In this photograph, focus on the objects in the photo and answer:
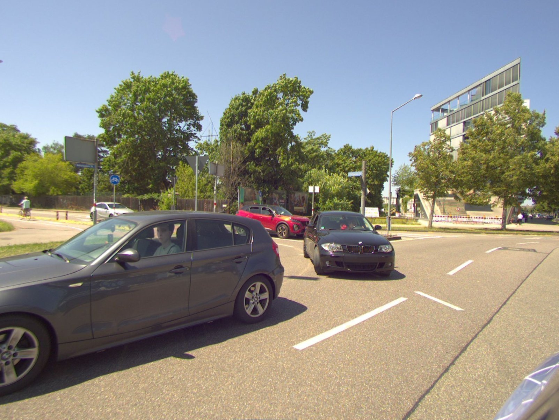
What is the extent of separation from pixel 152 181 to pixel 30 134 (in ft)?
93.2

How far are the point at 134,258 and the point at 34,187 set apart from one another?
57.4 m

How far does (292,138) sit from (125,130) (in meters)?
25.3

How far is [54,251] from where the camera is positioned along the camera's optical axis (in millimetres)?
3659

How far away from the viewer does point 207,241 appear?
5168 mm

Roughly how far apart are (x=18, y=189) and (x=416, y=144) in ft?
186

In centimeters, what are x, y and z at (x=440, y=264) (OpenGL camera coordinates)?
(433, -140, -966)

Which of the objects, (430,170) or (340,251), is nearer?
(340,251)

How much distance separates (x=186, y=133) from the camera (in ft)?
186

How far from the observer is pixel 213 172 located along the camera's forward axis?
2314cm

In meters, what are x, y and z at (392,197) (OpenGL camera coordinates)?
(9.36, 1.02, -29.55)

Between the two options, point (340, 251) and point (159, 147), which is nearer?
point (340, 251)

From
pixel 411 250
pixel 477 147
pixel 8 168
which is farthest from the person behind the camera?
pixel 8 168

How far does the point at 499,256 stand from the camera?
1161cm

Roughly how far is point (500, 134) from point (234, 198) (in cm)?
2577

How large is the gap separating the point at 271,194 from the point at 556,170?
25.8 meters

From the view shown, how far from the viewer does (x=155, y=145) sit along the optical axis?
49277 mm

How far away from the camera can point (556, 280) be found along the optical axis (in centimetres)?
776

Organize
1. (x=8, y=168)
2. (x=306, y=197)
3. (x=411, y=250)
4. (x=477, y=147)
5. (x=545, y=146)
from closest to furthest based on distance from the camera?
(x=411, y=250) → (x=545, y=146) → (x=477, y=147) → (x=306, y=197) → (x=8, y=168)

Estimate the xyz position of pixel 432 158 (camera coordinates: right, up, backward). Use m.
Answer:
(13.62, 4.47, -31.92)

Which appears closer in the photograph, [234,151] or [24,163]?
[234,151]

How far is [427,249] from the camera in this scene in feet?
42.7

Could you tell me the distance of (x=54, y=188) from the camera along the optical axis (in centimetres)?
5043
